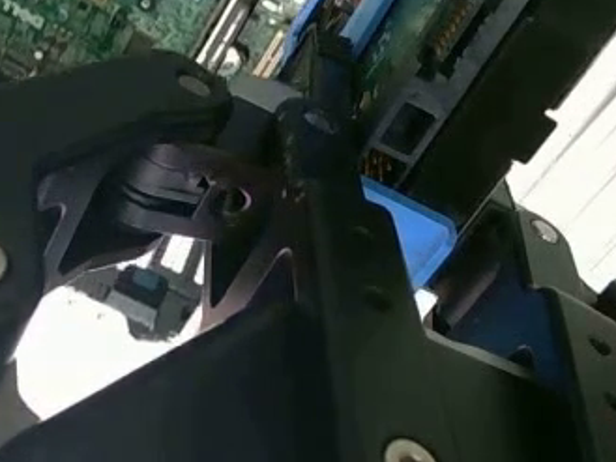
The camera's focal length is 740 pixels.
Q1. Distance from the surface at (328,326) to the surface at (264,195) in cm?
A1. 3.9 cm

Q2. Distance from the surface at (427,446) to the surface at (358,206) in cm?
A2. 3.8 cm

Q3. Distance from the surface at (190,427) to the surface at (491,105) in cm?
A3. 7.5 cm

